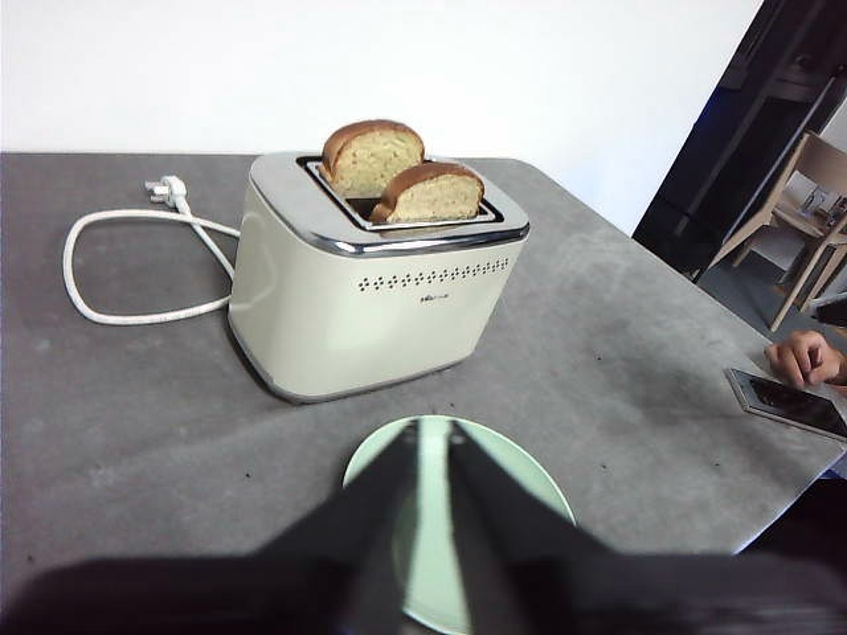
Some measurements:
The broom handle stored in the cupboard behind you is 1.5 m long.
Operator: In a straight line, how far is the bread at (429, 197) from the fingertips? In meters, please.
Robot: 0.383 m
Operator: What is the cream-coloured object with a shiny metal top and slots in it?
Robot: A toaster
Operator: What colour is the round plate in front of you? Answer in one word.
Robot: Green
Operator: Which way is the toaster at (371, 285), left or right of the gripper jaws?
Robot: left
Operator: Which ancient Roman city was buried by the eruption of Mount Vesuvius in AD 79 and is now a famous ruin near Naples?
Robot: Pompeii
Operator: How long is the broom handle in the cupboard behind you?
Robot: The broom handle is 1.5 m long.
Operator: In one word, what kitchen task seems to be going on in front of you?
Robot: Toasting
